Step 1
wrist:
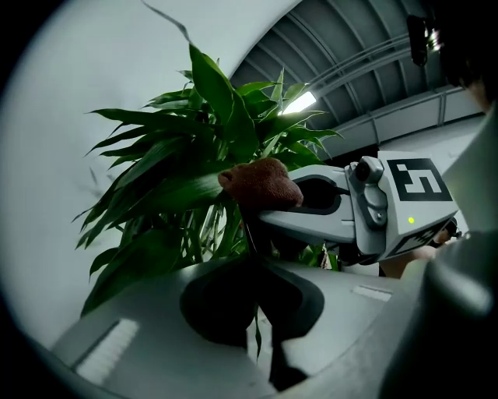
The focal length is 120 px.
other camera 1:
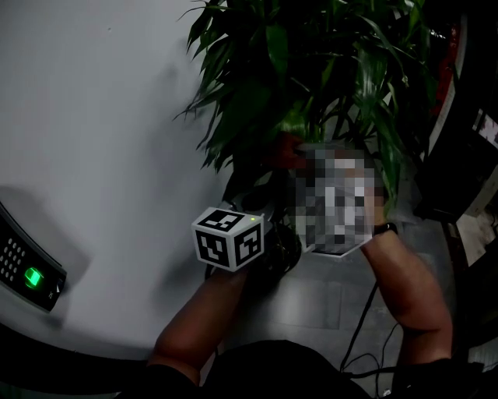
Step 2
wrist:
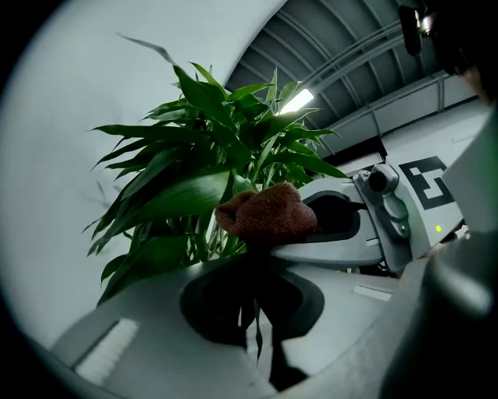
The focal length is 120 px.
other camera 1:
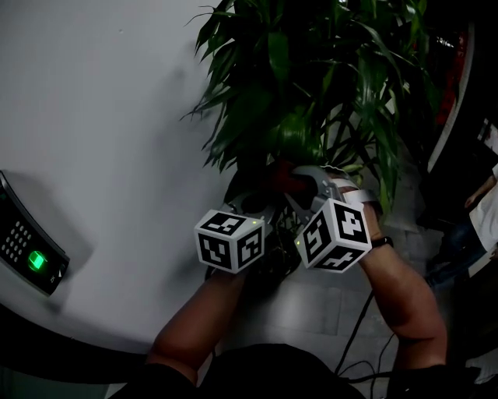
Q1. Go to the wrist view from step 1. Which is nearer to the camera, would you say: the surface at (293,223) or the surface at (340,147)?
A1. The surface at (293,223)

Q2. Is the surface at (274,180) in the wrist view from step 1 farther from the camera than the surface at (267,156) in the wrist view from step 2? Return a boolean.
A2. False

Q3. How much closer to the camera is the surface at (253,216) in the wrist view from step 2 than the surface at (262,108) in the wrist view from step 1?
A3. 21.7 cm

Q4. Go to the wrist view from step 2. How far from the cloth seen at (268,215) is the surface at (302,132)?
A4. ~27.8 cm

